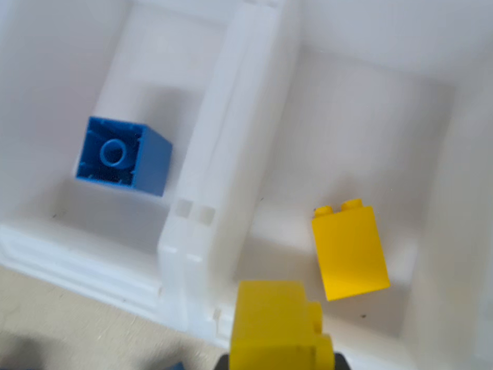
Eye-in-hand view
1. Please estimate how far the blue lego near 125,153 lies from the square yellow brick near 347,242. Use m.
Estimated: 0.123 m.
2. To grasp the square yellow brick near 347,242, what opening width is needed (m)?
Roughly 0.032 m.
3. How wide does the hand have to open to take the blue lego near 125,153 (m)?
Around 0.032 m across.
